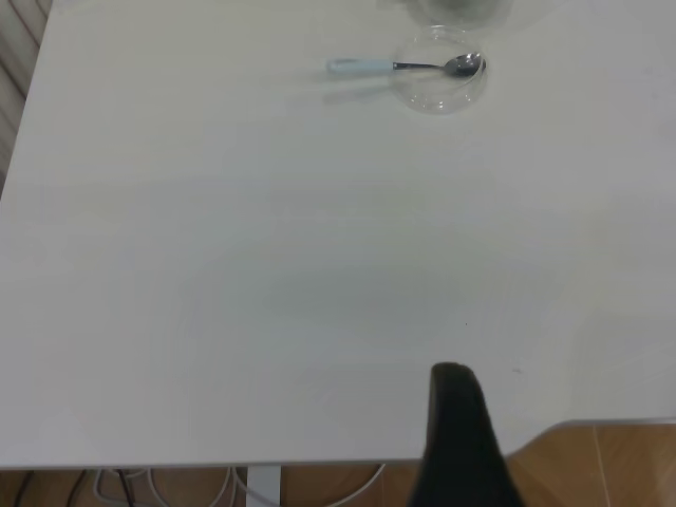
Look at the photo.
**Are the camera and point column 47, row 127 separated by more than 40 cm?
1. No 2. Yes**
2.

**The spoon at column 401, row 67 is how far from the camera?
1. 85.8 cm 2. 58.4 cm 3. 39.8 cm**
2.

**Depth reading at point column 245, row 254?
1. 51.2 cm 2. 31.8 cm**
1.

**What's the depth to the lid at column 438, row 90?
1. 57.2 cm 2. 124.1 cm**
1.

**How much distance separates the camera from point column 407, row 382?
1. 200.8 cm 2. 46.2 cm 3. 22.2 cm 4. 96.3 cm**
2.

